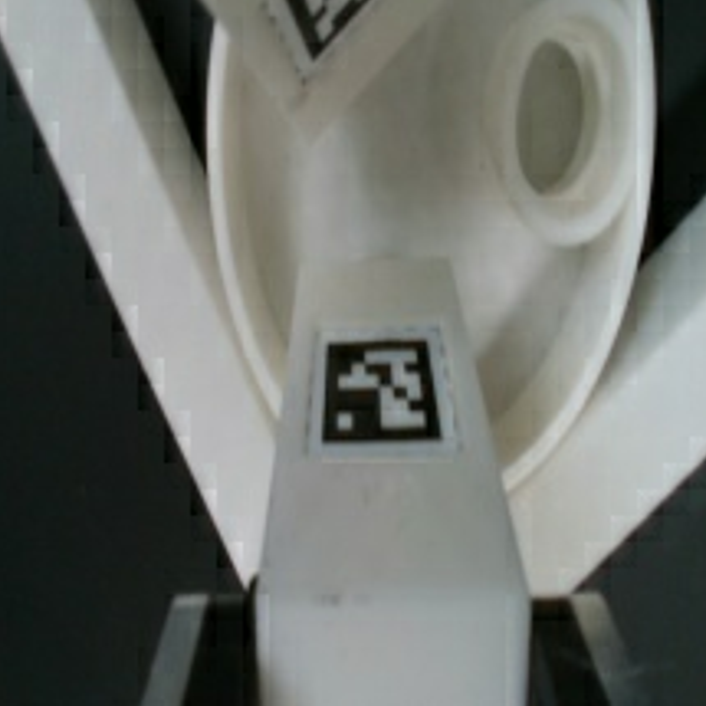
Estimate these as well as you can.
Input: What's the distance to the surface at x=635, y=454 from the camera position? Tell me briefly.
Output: 12.4 cm from the camera.
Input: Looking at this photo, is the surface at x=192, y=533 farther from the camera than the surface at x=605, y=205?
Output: yes
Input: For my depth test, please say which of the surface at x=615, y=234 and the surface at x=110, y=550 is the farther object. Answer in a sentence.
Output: My answer is the surface at x=110, y=550.
